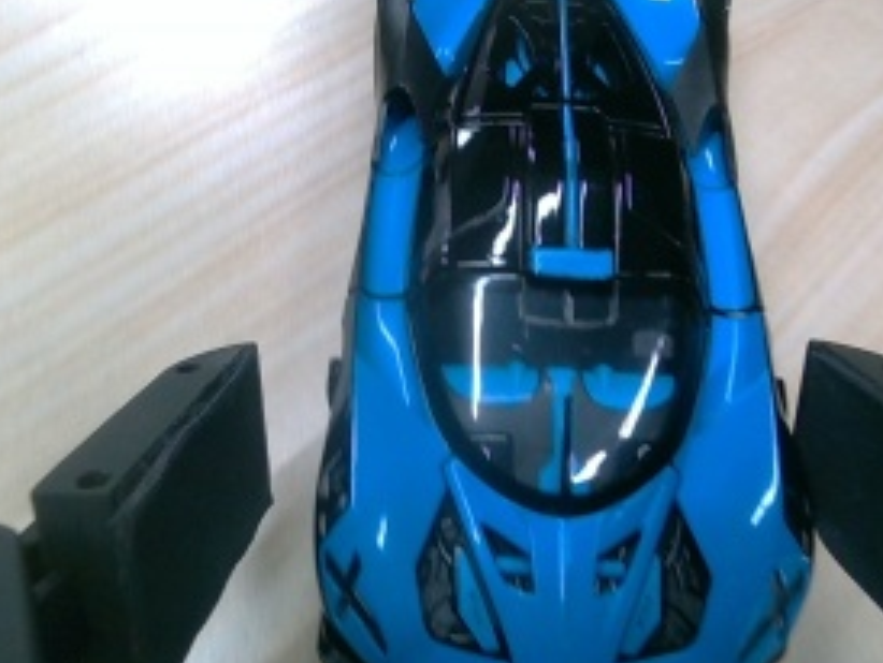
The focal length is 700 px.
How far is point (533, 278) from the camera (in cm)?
9.1
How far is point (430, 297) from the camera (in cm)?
9.2
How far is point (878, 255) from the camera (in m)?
0.142
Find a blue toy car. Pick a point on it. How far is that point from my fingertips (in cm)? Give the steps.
Where the fingertips would meet: at (521, 384), depth ≈ 11.4 cm
Blue toy car: at (562, 526), depth ≈ 8.4 cm
Ahead = object depth - fingertip depth = 8.4 - 11.4 = -3.0 cm
Right of the fingertips ≈ 0.3 cm
Down from the fingertips ≈ 1.5 cm
Distance = √(ahead² + right² + down²) = √((-3.0)² + 0.3² + 1.5²) = 3.4 cm
